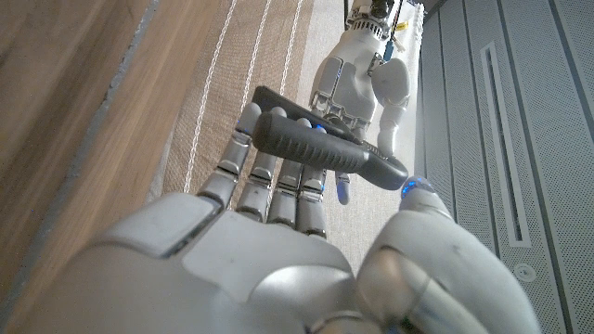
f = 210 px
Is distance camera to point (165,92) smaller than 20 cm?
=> No.
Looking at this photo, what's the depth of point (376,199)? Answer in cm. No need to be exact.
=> 71 cm.
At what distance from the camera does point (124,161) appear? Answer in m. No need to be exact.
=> 0.35 m.
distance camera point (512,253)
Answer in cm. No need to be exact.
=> 102 cm.
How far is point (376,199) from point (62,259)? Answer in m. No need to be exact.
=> 0.72 m.
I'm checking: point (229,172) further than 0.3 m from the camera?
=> No.
